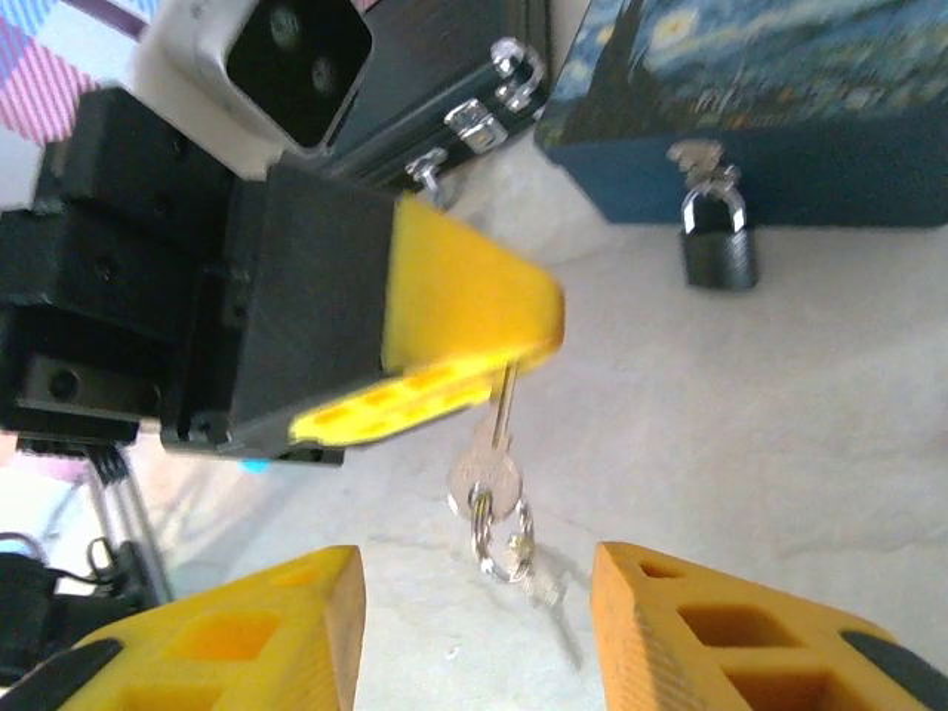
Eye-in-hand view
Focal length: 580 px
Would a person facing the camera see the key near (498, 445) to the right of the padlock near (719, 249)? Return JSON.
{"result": "yes"}
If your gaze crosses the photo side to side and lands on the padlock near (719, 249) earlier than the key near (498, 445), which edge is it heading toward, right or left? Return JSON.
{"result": "left"}
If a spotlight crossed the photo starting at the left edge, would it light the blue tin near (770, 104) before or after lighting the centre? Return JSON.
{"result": "after"}
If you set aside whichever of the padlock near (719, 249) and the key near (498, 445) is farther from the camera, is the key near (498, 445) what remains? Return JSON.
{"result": "yes"}
